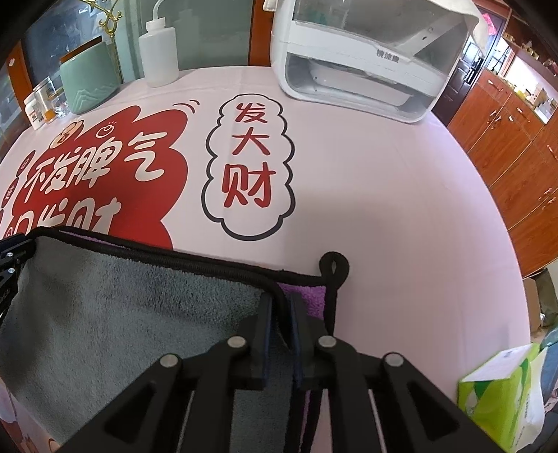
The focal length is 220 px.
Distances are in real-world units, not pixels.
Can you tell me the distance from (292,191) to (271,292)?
3.78 inches

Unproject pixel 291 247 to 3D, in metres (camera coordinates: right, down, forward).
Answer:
(0.009, 0.015, 0.158)

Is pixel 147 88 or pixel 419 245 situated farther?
pixel 147 88

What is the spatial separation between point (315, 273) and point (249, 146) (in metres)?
0.138

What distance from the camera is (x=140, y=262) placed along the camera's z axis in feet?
0.412

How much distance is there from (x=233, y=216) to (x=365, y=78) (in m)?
0.255

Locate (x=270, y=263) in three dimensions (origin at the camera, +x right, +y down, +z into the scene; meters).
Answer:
(-0.006, 0.025, 0.150)

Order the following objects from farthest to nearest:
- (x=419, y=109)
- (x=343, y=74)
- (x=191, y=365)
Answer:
(x=419, y=109) → (x=343, y=74) → (x=191, y=365)

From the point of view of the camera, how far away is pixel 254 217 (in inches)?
6.57

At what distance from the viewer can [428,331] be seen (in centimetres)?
13.3

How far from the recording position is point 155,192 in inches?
6.65

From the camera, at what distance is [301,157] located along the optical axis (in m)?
0.208

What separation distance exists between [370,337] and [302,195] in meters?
0.124

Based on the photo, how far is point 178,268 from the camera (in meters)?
0.126

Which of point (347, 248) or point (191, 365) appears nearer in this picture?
point (191, 365)

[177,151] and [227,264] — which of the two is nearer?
[227,264]

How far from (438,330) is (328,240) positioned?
126 mm

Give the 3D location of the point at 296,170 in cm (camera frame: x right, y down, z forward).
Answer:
(1.6, -5.2, 19.7)

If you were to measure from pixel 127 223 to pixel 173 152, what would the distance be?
8.6 cm

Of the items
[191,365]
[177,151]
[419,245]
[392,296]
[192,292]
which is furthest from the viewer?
[177,151]

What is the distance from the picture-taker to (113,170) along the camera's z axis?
178 mm

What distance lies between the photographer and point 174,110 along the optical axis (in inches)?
9.33

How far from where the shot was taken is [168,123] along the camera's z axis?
0.221 meters
